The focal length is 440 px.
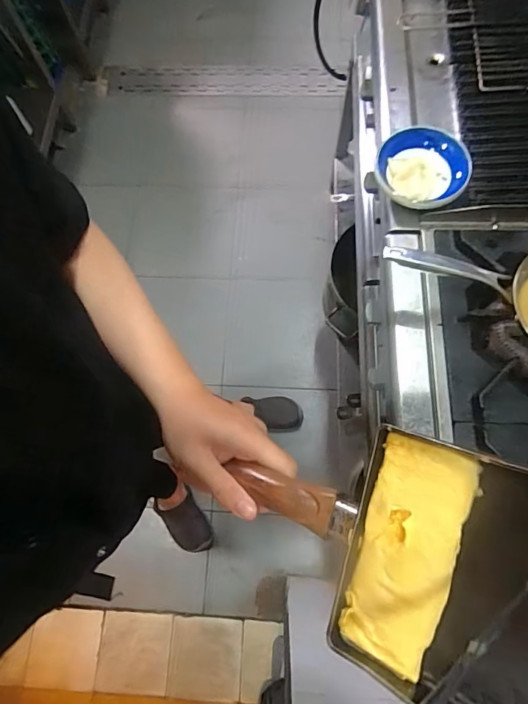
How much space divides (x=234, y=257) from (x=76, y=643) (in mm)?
1397

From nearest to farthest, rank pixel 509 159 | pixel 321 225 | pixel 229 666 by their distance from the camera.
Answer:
1. pixel 509 159
2. pixel 229 666
3. pixel 321 225

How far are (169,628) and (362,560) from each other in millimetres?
1260

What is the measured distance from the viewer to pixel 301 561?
134.9cm

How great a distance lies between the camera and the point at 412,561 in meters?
0.28

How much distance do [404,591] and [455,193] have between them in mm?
622

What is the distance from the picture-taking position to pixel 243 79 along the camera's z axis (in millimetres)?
2078

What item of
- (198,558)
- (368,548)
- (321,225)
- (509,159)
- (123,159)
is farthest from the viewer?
(123,159)

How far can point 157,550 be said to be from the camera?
140.3 centimetres

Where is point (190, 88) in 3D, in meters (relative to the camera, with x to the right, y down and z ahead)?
(-0.344, -1.241, 2.048)

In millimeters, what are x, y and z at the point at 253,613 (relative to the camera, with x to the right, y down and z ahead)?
(-32, 776, 1288)

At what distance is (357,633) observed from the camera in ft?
0.96

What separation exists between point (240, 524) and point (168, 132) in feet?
5.61

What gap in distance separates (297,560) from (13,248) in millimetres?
1572

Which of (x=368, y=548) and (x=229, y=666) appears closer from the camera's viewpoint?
(x=368, y=548)

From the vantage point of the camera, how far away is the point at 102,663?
1271 millimetres

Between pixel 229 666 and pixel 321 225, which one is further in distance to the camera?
pixel 321 225

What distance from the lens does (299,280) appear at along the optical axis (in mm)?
1686

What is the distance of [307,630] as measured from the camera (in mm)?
1231

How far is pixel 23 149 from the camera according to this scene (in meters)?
1.62

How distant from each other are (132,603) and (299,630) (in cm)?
51.7

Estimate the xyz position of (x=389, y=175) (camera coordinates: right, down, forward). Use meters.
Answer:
(0.214, -0.302, 0.743)

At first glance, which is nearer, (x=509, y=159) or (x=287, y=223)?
(x=509, y=159)
